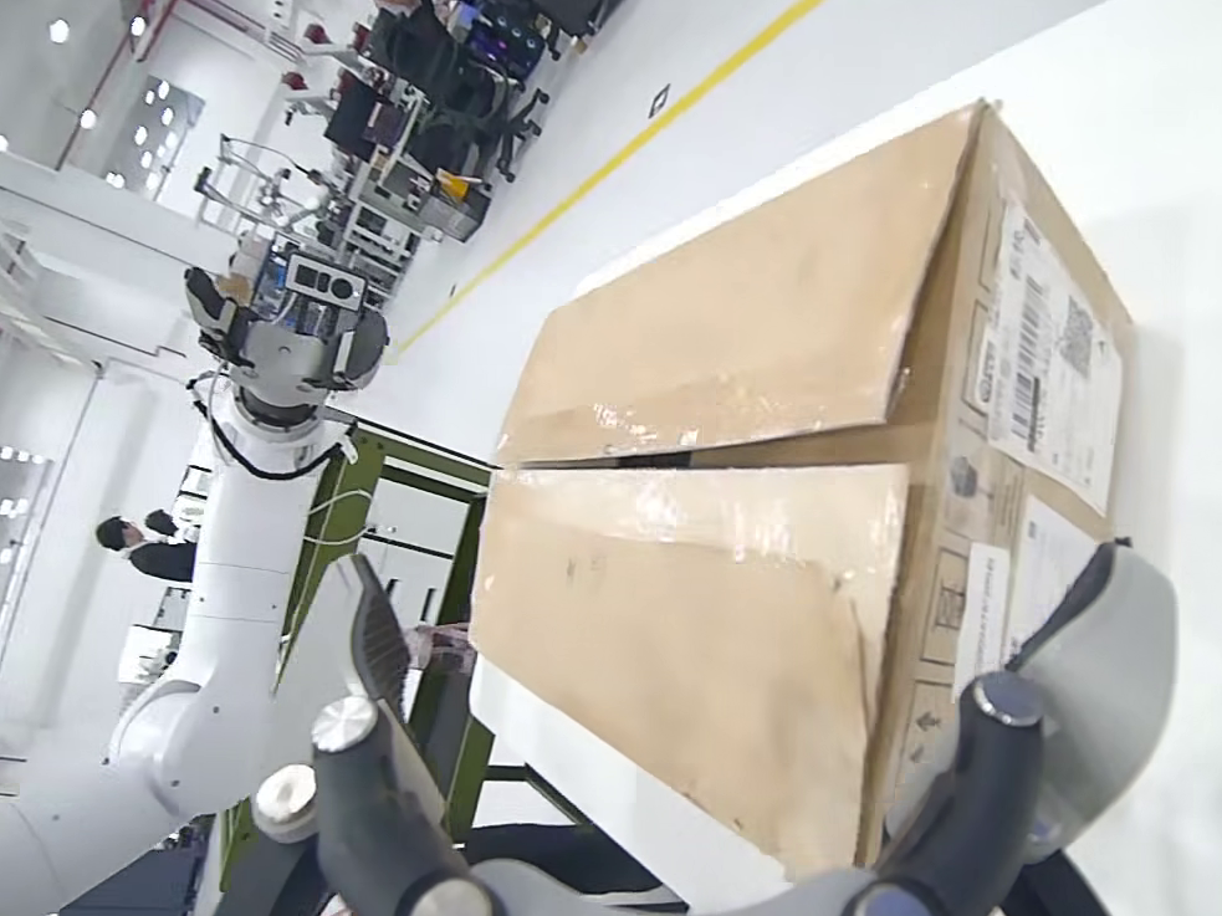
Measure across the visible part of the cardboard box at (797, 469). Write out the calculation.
True size ~ 27.5 cm
Edge pixels: (601, 737), (1026, 157)
Size in pixels = sqrt((1026 - 601)**2 + (737 - 157)**2) = 719 px
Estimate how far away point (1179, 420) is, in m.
0.249
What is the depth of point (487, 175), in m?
4.027
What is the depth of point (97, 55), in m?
4.715
